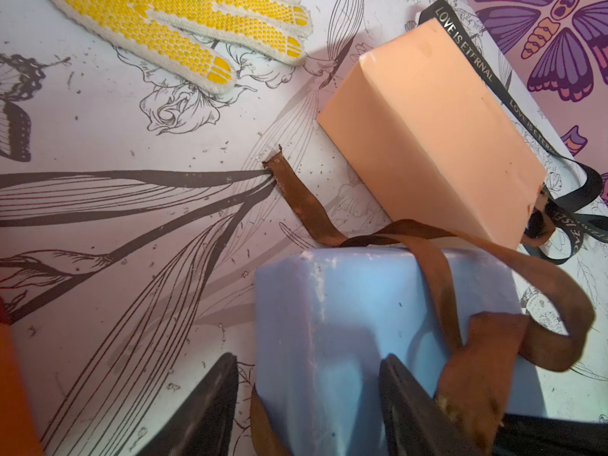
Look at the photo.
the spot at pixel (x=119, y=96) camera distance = 163 mm
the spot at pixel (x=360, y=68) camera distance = 166 mm
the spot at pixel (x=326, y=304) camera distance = 95 mm
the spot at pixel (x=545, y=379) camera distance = 247 mm
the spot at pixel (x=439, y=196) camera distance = 176 mm
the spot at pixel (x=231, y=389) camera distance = 82 mm
